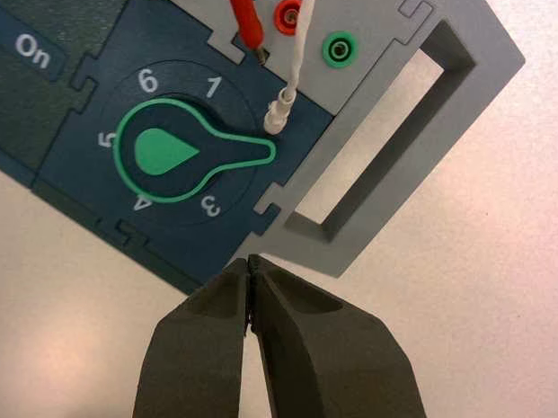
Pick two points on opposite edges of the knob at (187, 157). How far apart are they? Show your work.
True span ≈ 3.8 cm
Edge pixels: (166, 203), (208, 116)
Apparent span = √((208 − 166)² + (203 − 116)²) = 97 px
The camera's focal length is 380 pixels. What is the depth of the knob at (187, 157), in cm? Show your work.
Distance from the camera = focal length × true span ÷ apparent span = 380 × 3.8 ÷ 97 = 14.9 cm
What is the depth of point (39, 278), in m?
0.299
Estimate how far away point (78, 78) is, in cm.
16.8
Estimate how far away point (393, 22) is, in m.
0.148
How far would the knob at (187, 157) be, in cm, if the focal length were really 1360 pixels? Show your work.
Distance from the camera = focal length × true span ÷ apparent span = 1360 × 3.8 ÷ 97 = 53.3 cm
